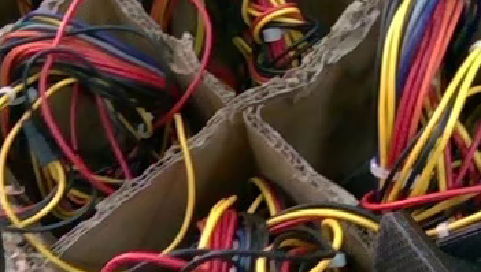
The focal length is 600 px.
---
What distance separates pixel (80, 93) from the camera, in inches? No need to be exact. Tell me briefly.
Around 8in.

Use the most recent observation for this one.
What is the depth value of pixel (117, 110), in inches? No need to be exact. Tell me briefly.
Close to 8in.

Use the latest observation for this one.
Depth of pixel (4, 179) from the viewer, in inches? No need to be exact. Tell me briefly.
7in.

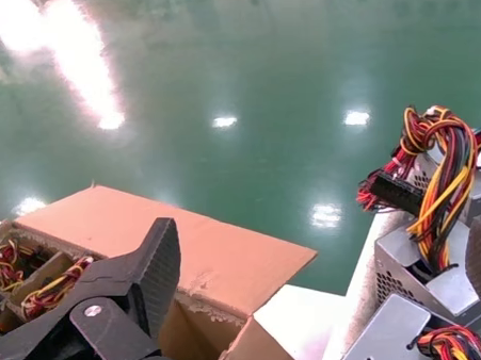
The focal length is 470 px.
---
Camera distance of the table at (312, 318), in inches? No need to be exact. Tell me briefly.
About 23in.

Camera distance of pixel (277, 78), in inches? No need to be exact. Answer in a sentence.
It's about 114in away.

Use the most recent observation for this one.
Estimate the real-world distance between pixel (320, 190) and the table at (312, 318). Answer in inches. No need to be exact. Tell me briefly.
Around 57in.

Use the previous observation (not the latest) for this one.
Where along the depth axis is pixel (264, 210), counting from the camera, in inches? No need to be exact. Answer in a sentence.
It's 8in away.

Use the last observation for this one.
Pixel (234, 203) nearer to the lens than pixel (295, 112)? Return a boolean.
true

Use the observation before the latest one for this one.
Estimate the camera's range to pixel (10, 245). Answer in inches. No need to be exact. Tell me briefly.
Maybe 7in.

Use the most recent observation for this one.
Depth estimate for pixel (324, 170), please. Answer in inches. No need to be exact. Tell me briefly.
83in, roughly.

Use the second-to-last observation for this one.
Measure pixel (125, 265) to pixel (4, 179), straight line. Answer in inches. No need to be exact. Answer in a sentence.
I'd say 2in.

